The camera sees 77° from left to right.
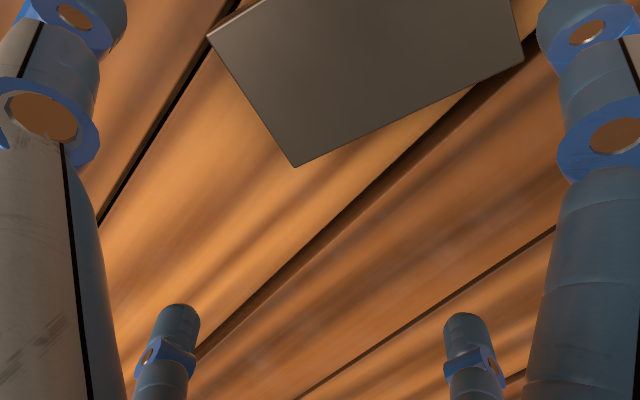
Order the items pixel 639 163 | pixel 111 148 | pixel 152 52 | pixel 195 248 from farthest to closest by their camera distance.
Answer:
pixel 195 248, pixel 111 148, pixel 152 52, pixel 639 163

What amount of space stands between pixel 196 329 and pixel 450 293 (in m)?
0.248

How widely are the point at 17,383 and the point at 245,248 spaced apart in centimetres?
29.5

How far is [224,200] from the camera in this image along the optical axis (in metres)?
0.306

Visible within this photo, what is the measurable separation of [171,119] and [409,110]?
156mm

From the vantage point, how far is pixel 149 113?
261 millimetres

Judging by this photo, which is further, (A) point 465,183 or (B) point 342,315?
(B) point 342,315

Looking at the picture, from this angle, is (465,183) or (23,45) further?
(465,183)

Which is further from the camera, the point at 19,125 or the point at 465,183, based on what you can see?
the point at 465,183

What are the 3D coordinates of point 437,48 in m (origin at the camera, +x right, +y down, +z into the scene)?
(0.060, -0.077, 0.204)

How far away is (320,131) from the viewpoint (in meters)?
0.233

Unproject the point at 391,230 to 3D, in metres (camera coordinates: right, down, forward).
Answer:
(0.056, 0.024, 0.312)

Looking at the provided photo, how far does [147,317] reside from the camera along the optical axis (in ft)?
1.273

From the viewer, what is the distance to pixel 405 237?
315mm

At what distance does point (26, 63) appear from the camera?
67 mm

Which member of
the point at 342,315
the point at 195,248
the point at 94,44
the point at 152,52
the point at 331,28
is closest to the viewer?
the point at 94,44

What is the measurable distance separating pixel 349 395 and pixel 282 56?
1.286 feet

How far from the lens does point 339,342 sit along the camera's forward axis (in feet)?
1.294

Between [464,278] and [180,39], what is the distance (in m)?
0.279

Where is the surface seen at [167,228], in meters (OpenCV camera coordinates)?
(-0.123, 0.023, 0.323)

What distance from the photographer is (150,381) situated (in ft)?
0.443

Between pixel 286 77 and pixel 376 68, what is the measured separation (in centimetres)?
4.8

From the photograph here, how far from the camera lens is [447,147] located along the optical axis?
0.270 meters
